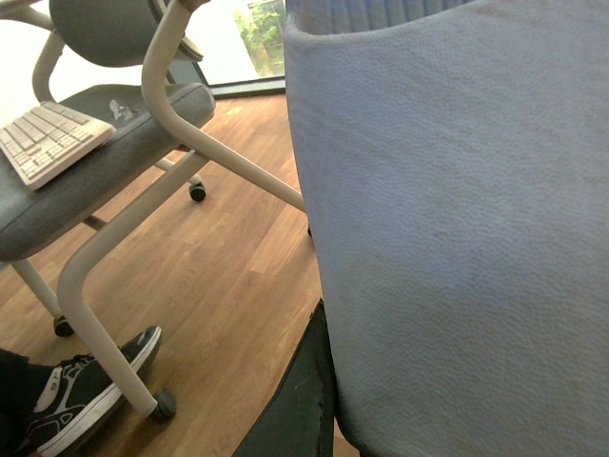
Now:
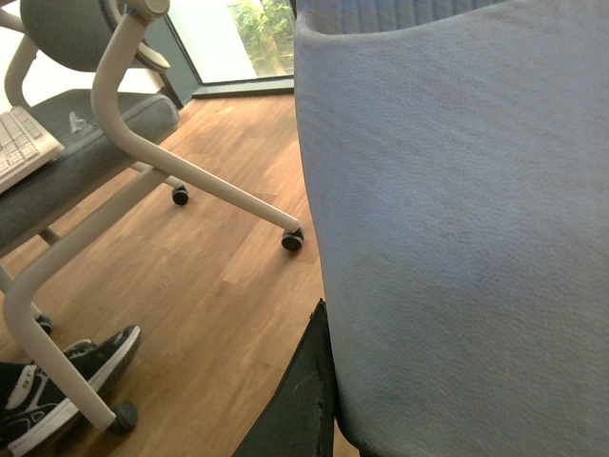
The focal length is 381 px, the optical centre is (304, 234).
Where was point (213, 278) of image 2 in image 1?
[240, 269]
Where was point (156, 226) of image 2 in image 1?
[177, 223]
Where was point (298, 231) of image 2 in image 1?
hidden
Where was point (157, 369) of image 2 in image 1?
[191, 359]
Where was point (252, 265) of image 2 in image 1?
[276, 253]
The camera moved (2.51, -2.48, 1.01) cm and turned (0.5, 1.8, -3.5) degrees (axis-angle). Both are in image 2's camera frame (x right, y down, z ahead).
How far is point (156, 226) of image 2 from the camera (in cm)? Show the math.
Match in image 1: (177, 223)
Lens distortion: small
Without the rotation = (177, 223) rotated by (-0.5, -1.8, 3.5) degrees = (164, 218)
Shift in x = 164 − 156 = 8 px, too small to triangulate
Estimated depth ≈ 119.7 cm
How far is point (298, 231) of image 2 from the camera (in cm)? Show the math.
Match in image 1: hidden, so can't triangulate
Estimated depth ≈ 88.8 cm
